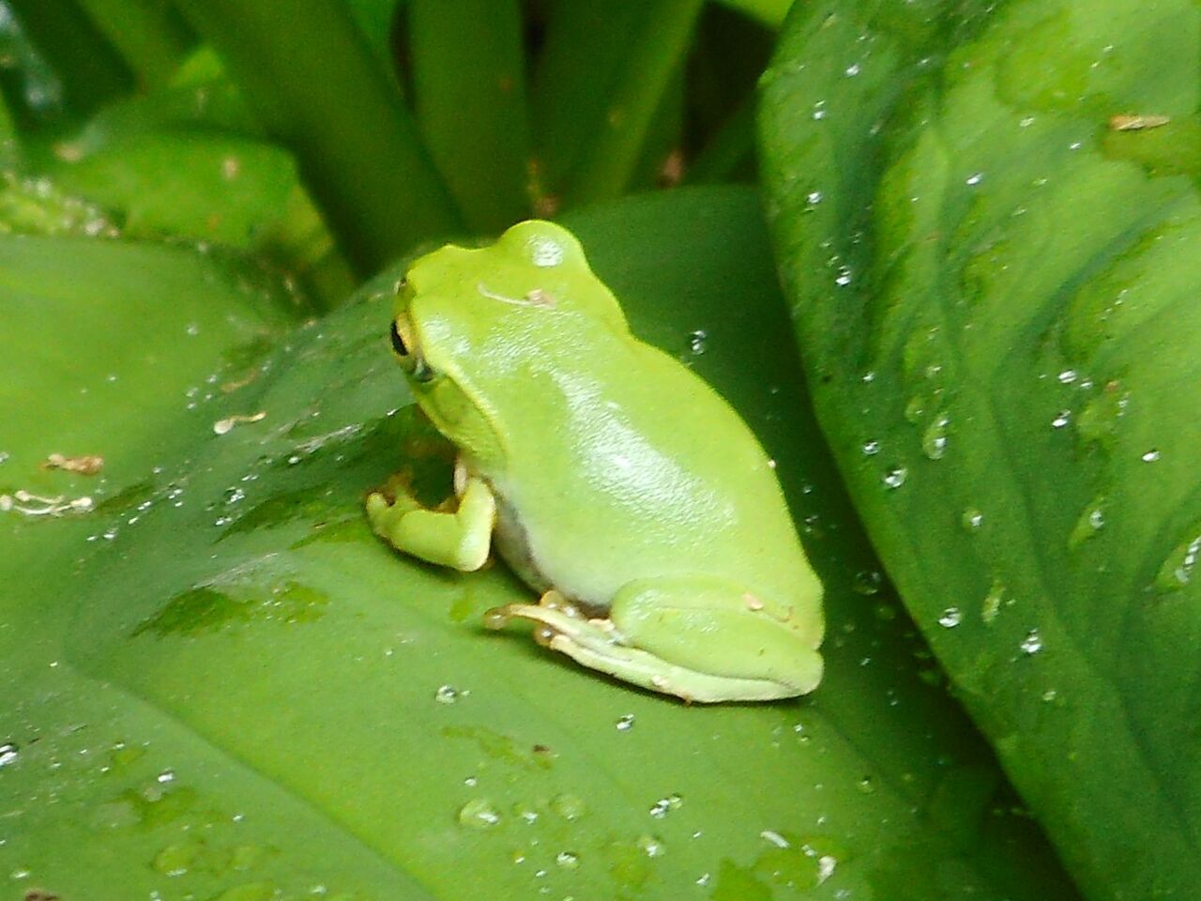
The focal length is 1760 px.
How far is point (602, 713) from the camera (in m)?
0.10
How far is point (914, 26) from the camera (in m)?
0.11
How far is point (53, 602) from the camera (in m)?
0.10
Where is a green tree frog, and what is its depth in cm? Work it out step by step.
Pixel: (600, 477)
Edge pixels: (417, 261), (784, 697)
Apparent size = √((784 - 417)² + (697 - 261)²) = 570 px
Physical size ≈ 3.5 cm
Distance from the camera = focal length × physical size / apparent size = 1760 × 3.5 / 570 = 10.8 cm
